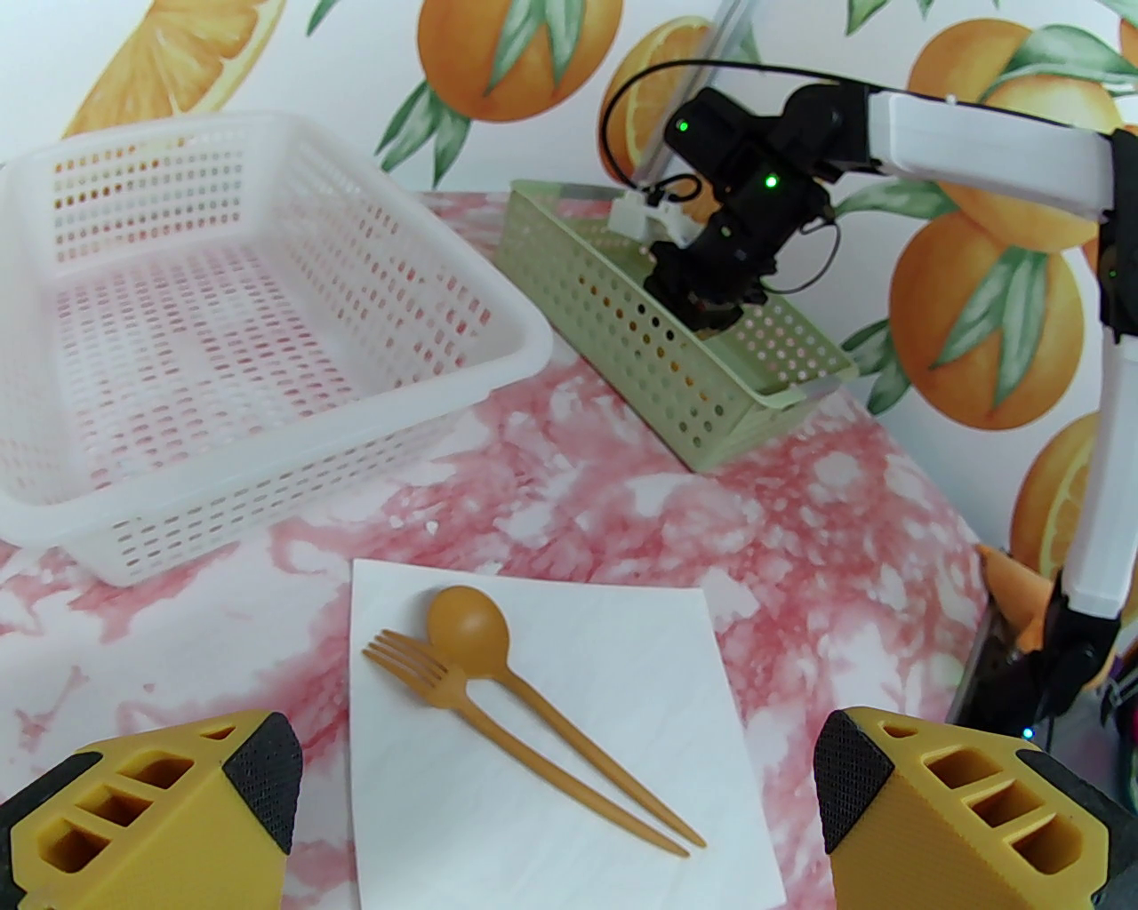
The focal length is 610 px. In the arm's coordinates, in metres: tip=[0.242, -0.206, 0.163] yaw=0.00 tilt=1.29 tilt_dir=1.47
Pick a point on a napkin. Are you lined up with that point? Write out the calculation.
Napkin: at (456, 826)
Going straight down, the gripper lands at: (395, 845)
Offset right in the image ≈ 0.025 m
Offset up in the image ≈ 0.012 m
Image right, in the arm's axes = (cos(yaw), sin(yaw)) = (cos(0.00), sin(0.00)) = (1.000, 0.000)
Image up, in the arm's axes = (-sin(yaw), cos(yaw)) = (0.000, 1.000)
Move = offset right × image right + offset up × image up = 0.025 × (1.000, 0.000) + 0.012 × (0.000, 1.000) = (0.025, 0.012) m
New position = tip + move = (0.242, -0.206) + (0.025, 0.012) = (0.267, -0.194) m
Distance to move = √(0.025² + 0.012²) = 0.028 m
Lined up (within 0.02 m)? 0.028 ≥ 0.02, so no
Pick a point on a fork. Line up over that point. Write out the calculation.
Fork: at (412, 661)
Going straight down, the gripper lands at: (395, 845)
Offset right in the image ≈ 0.000 m
Offset up in the image ≈ 0.082 m
Image right, in the arm's axes = (cos(yaw), sin(yaw)) = (cos(0.00), sin(0.00)) = (1.000, 0.000)
Image up, in the arm's axes = (-sin(yaw), cos(yaw)) = (0.000, 1.000)
Move = offset right × image right + offset up × image up = 0.000 × (1.000, 0.000) + 0.082 × (0.000, 1.000) = (0.000, 0.082) m
New position = tip + move = (0.242, -0.206) + (0.000, 0.082) = (0.242, -0.124) m
Distance to move = √(0.000² + 0.082²) = 0.082 m
Lined up to begin with (within 0.02 m)? 0.082 ≥ 0.02, so no
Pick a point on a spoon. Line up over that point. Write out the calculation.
Spoon: at (468, 626)
Going straight down, the gripper lands at: (395, 845)
Offset right in the image ≈ 0.021 m
Offset up in the image ≈ 0.099 m
Image right, in the arm's axes = (cos(yaw), sin(yaw)) = (cos(0.00), sin(0.00)) = (1.000, 0.000)
Image up, in the arm's axes = (-sin(yaw), cos(yaw)) = (0.000, 1.000)
Move = offset right × image right + offset up × image up = 0.021 × (1.000, 0.000) + 0.099 × (0.000, 1.000) = (0.021, 0.099) m
New position = tip + move = (0.242, -0.206) + (0.021, 0.099) = (0.263, -0.107) m
Distance to move = √(0.021² + 0.099²) = 0.101 m
Lined up to begin with (within 0.02 m)? 0.101 ≥ 0.02, so no
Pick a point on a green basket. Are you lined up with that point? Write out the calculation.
Green basket: at (717, 396)
Going straight down, the gripper lands at: (395, 845)
Offset right in the image ≈ 0.162 m
Offset up in the image ≈ 0.265 m
Image right, in the arm's axes = (cos(yaw), sin(yaw)) = (cos(0.00), sin(0.00)) = (1.000, 0.000)
Image up, in the arm's axes = (-sin(yaw), cos(yaw)) = (0.000, 1.000)
Move = offset right × image right + offset up × image up = 0.162 × (1.000, 0.000) + 0.265 × (0.000, 1.000) = (0.162, 0.265) m
New position = tip + move = (0.242, -0.206) + (0.162, 0.265) = (0.404, 0.059) m
Distance to move = √(0.162² + 0.265²) = 0.311 m
Lined up (within 0.02 m)? 0.311 ≥ 0.02, so no
